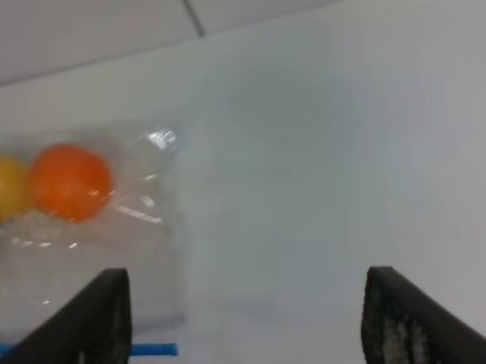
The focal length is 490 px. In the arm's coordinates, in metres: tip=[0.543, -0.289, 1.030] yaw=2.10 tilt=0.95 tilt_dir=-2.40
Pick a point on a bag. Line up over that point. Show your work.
Bag: at (78, 248)
Spot straight below the gripper: below the image
Offset right in the image ≈ -0.221 m
Offset up in the image ≈ 0.145 m
Image right, in the arm's axes = (cos(yaw), sin(yaw)) = (cos(2.10), sin(2.10)) = (-0.505, 0.863)
Image up, in the arm's axes = (-sin(yaw), cos(yaw)) = (-0.863, -0.505)
Move = offset right × image right + offset up × image up = -0.221 × (-0.505, 0.863) + 0.145 × (-0.863, -0.505) = (-0.014, -0.264) m
Target = tip + move = (0.543, -0.289) + (-0.014, -0.264) = (0.529, -0.553) m
Distance to move = √((-0.014)² + (-0.264)²) = 0.264 m
Lined up before moving (within 0.02 m)? 0.264 ≥ 0.02, so no
